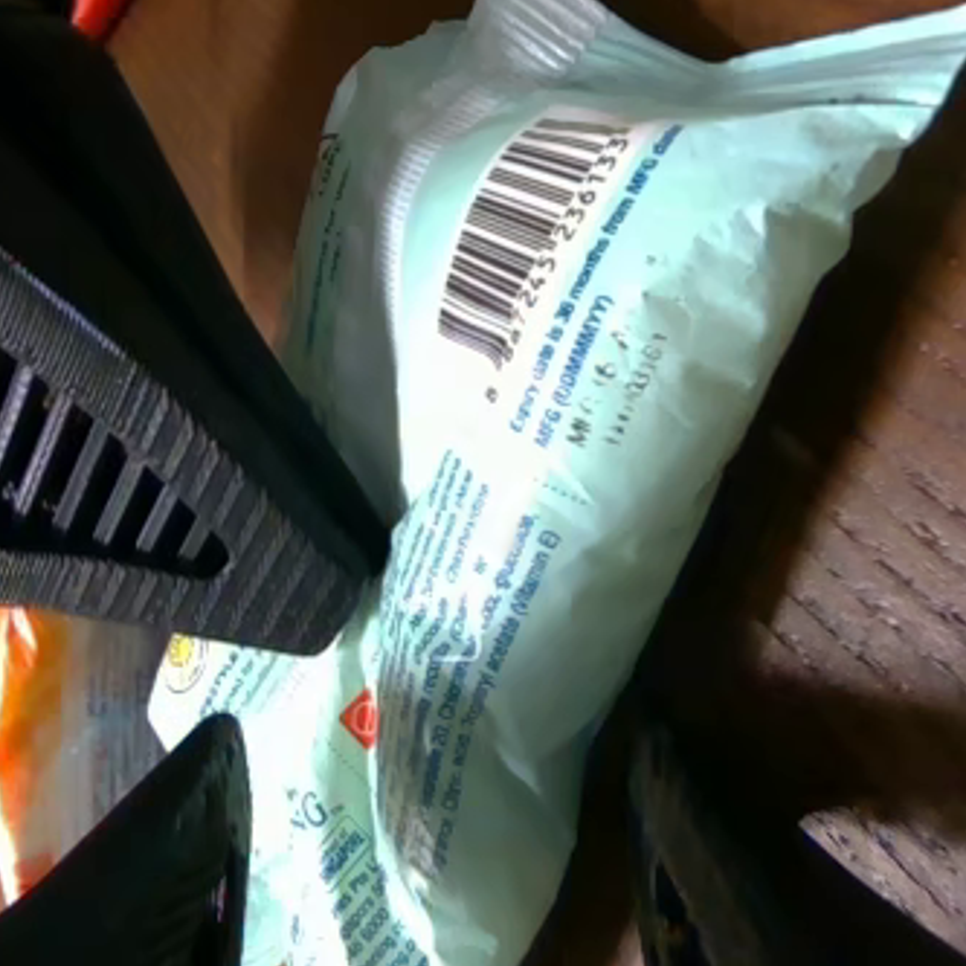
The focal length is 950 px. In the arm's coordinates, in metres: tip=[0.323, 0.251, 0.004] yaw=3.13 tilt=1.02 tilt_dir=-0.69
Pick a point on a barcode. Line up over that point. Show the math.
Barcode: pixel (543, 166)
Going straight down, the gripper lands at: (421, 788)
Offset right in the picture ≈ 0.020 m
Offset up in the picture ≈ 0.058 m
Picture right, in the arm's axes = (cos(yaw), sin(yaw)) = (cos(3.13), sin(3.13)) = (-1.000, 0.012)
Picture up, in the arm's axes = (-sin(yaw), cos(yaw)) = (-0.012, -1.000)
Move = offset right * picture right + offset up * picture up = 0.020 * (-1.000, 0.012) + 0.058 * (-0.012, -1.000) = (-0.021, -0.058) m
Goal = tip + move = (0.323, 0.251) + (-0.021, -0.058) = (0.302, 0.193) m
Distance to move = sqrt((-0.021)^2 + (-0.058)^2) = 0.062 m
Already lined up (within 0.02 m)? 0.062 >= 0.02, so no
